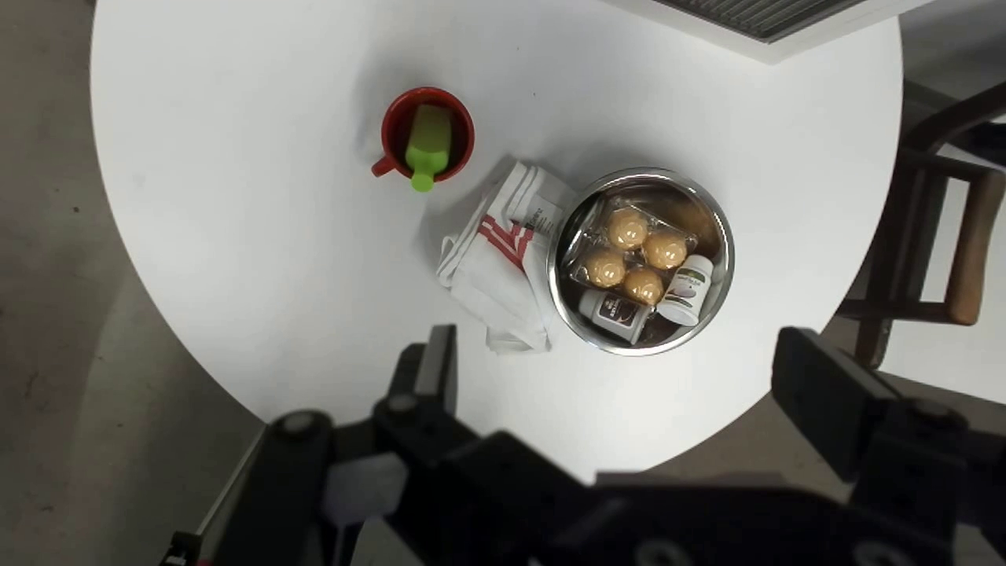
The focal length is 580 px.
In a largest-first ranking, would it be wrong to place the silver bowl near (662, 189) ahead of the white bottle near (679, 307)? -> No.
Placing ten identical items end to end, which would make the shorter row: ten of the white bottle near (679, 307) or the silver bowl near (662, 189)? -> The white bottle.
